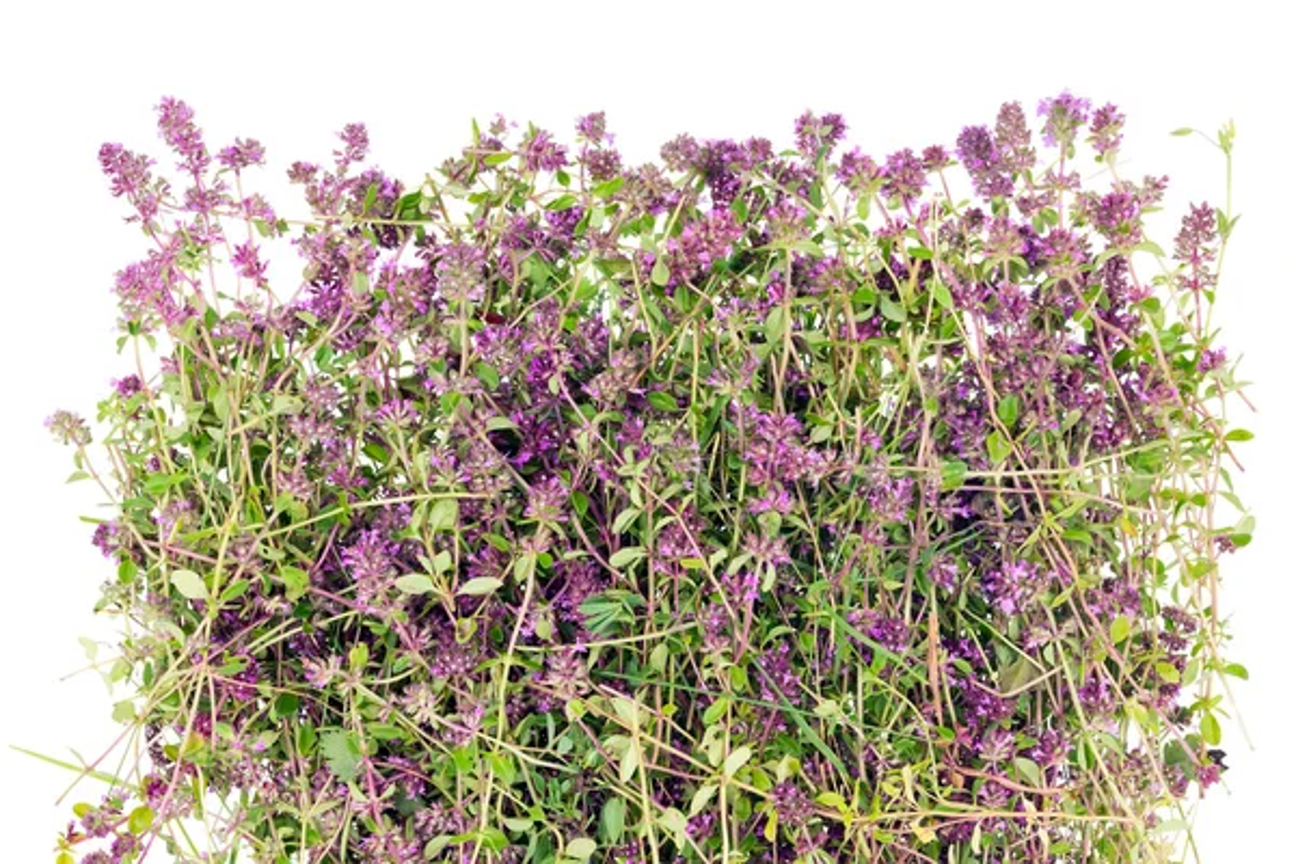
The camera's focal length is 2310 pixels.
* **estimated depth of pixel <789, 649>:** 66.7 cm
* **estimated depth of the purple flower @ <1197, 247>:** 69.3 cm
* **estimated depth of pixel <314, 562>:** 67.0 cm
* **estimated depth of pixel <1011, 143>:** 69.0 cm
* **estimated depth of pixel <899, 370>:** 67.3 cm
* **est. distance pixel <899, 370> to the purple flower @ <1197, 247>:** 10.1 cm
